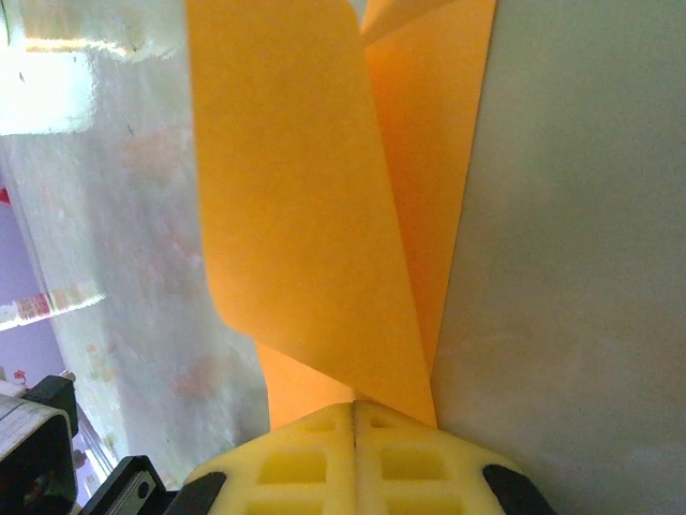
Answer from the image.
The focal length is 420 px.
Operator: Out of the spot at pixel (182, 369) and the spot at pixel (399, 278), which is closer in?
Robot: spot at pixel (399, 278)
Operator: For the spot at pixel (104, 120) and the spot at pixel (353, 94), how much farther from the camera is the first in inches? Just the number.
Robot: 4.0
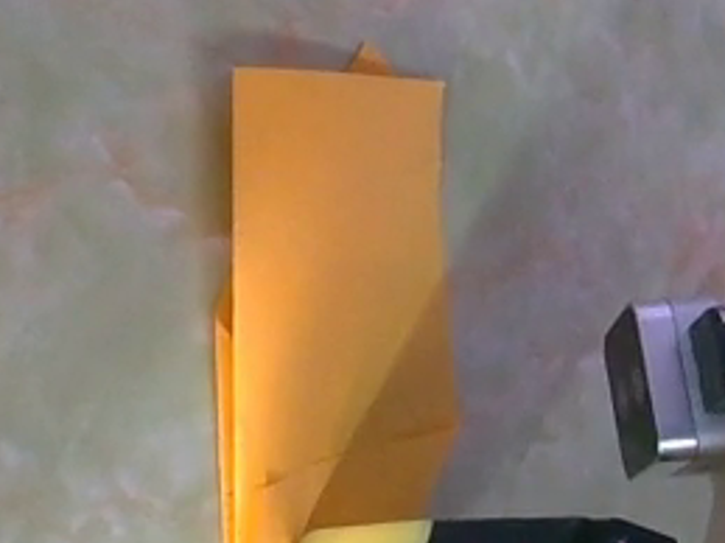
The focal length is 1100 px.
Operator: Out of the spot at pixel (200, 186) and the spot at pixel (424, 242), which is closer in?
Robot: spot at pixel (200, 186)
Operator: For the spot at pixel (328, 68) and the spot at pixel (32, 160), how much farther from the camera is the first in inches? Just the number.
Robot: 2.8
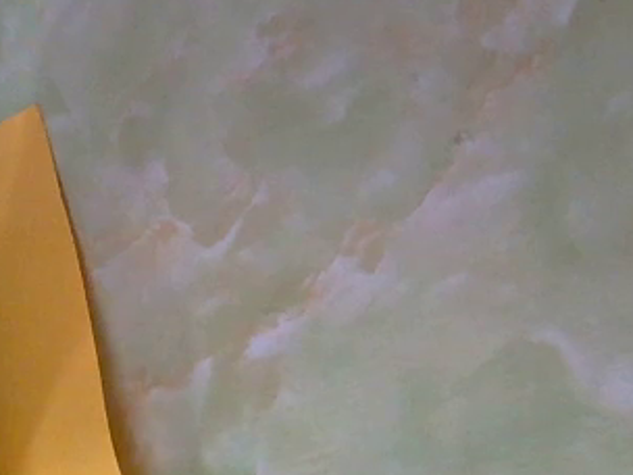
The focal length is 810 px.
Operator: Out of the spot at pixel (275, 446) and the spot at pixel (619, 136), which is closer in?
Robot: spot at pixel (619, 136)
Operator: For the spot at pixel (173, 330) and the spot at pixel (561, 236), how much farther from the camera is the first in inches? Just the number.
Robot: 1.6
